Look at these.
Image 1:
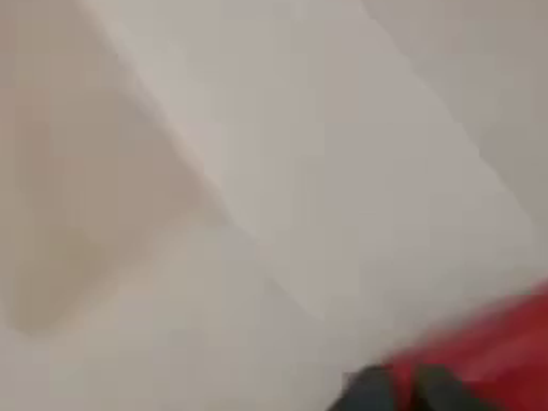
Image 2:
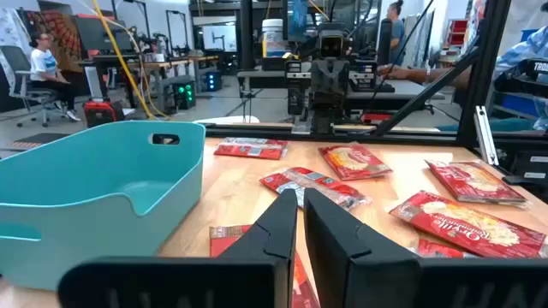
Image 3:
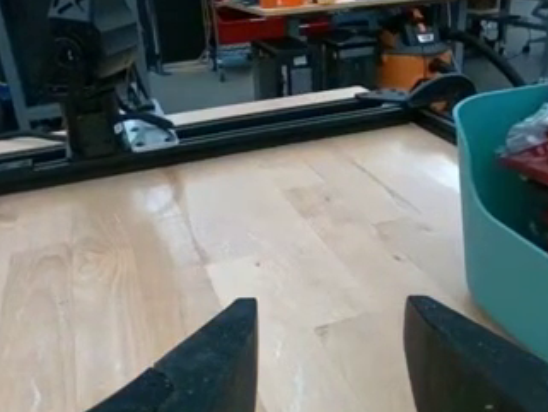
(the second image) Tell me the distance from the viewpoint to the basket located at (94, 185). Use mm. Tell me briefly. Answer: It's about 441 millimetres away.
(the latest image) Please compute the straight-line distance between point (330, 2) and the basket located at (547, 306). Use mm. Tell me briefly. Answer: Best guess: 2736 millimetres.
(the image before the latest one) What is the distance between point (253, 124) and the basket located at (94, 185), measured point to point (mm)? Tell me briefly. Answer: Best guess: 478 millimetres.
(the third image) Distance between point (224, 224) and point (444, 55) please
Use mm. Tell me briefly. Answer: About 2762 millimetres.
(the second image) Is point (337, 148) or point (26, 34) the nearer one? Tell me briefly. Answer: I'd say point (337, 148).
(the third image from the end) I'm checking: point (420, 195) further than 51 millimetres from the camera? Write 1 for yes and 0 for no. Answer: 1
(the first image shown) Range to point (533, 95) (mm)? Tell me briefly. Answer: 124 millimetres or so.
